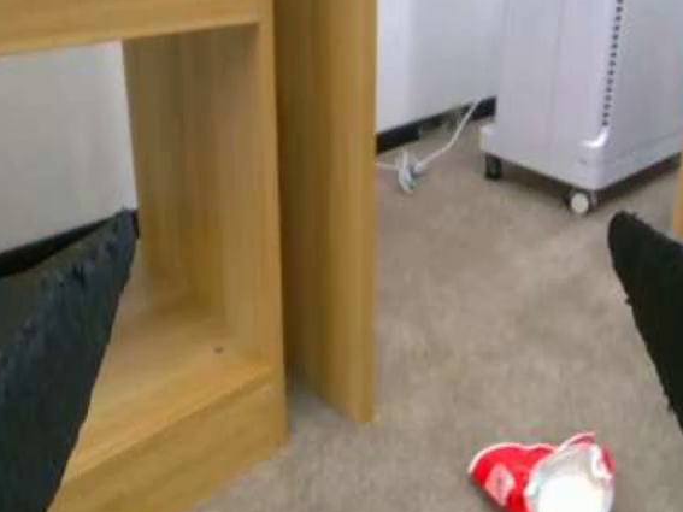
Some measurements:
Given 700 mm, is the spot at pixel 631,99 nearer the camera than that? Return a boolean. False
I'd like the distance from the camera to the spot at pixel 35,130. Its depth is about 1011 mm.
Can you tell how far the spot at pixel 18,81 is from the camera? 976 mm.
